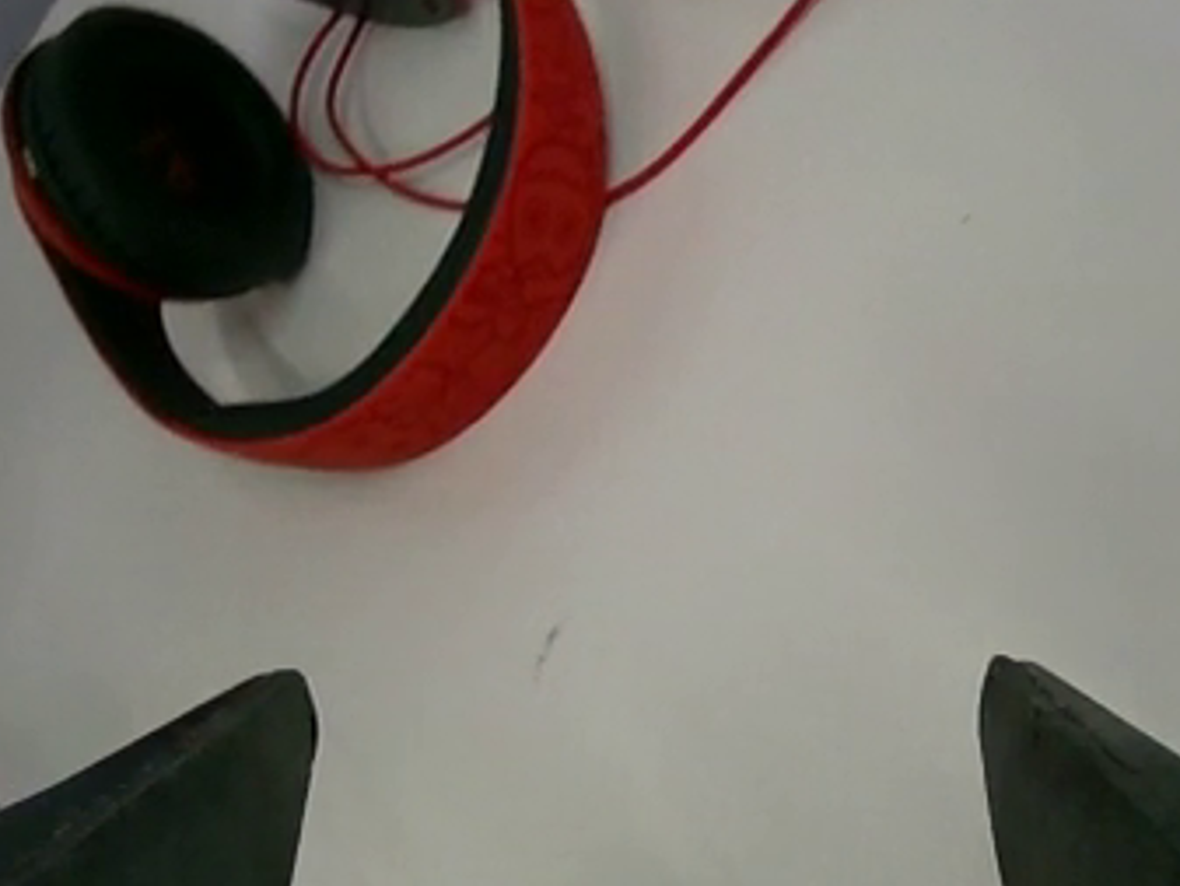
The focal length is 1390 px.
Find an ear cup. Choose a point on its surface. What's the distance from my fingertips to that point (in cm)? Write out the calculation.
Where the fingertips would meet: pixel (644, 697), depth ≈ 14.9 cm
Ear cup: pixel (169, 166), depth ≈ 39.0 cm
Ahead = object depth - fingertip depth = 39.0 - 14.9 = 24.1 cm
Right of the fingertips ≈ -14.3 cm
Down from the fingertips ≈ -11.9 cm
Straight-line distance = √(ahead² + right² + down²) = √(24.1² + (-14.3)² + (-11.9)²) = 30.4 cm
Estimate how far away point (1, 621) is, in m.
0.475
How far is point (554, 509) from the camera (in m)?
0.338
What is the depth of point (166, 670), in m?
0.413
